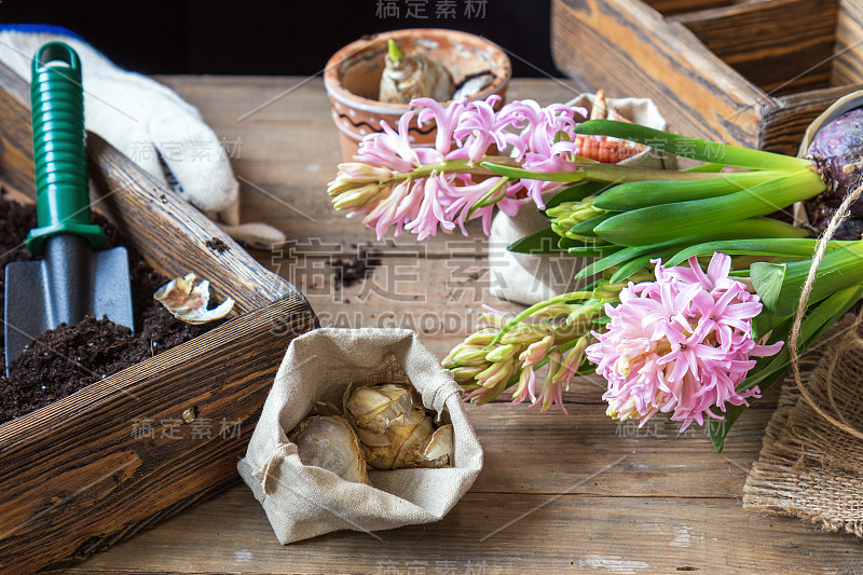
So how far away from us is the hyacinth flower cluster @ (454,165) in this picture? In mm, please. Return JSON.
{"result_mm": 715}
Estimate the distance from the camera to the burlap sack @ (326,490). In mm, please. Return JSON.
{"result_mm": 658}
Figure out whether the green stem @ (599,173) or the clay flower pot @ (369,67) is nearer the camera. Return JSON.
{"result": "green stem"}
How much is the width of the green stem @ (599,173)? In mm, please. Return JSON.
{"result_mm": 10}
In the real world, how wide is the burlap sack @ (326,490)? In mm, please. Return JSON.
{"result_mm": 126}
Width of the hyacinth flower cluster @ (454,165) please. In mm, please. Return JSON.
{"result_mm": 83}
I need the length of the hyacinth flower cluster @ (454,165). In mm, please. Return JSON.
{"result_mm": 154}
